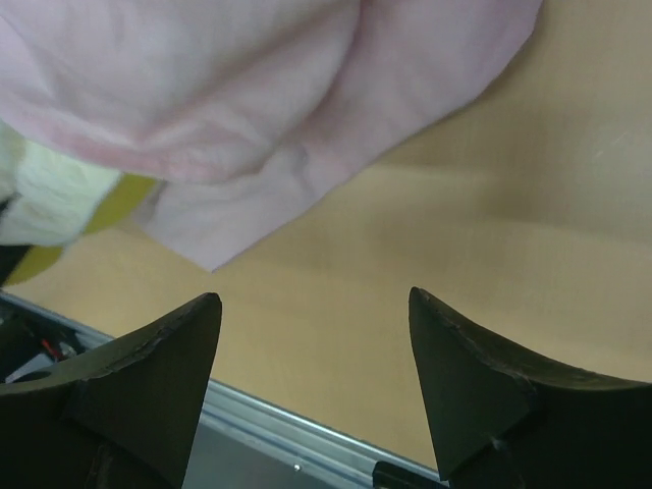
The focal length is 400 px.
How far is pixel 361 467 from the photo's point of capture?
13.57 inches

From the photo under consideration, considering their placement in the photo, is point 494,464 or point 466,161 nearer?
point 494,464

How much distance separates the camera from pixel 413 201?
0.646 ft

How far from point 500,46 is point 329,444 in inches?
12.86

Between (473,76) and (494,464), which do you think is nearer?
(494,464)

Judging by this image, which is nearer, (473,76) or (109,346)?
(109,346)

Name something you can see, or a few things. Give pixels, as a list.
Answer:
- pillowcase [256,102]

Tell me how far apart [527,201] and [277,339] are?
0.202 metres

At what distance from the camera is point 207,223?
0.876ft

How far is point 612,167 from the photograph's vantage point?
153 millimetres

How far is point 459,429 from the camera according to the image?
0.094 metres

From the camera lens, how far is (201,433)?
0.466m

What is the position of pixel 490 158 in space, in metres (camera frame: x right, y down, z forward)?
(0.070, -0.036, 0.171)

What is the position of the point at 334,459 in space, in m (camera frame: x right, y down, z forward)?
(0.008, 0.195, 0.359)

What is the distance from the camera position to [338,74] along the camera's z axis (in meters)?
0.177

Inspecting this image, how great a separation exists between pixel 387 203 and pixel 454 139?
0.046 m

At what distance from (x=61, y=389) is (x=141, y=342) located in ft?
0.108

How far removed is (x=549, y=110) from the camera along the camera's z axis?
15.3 centimetres
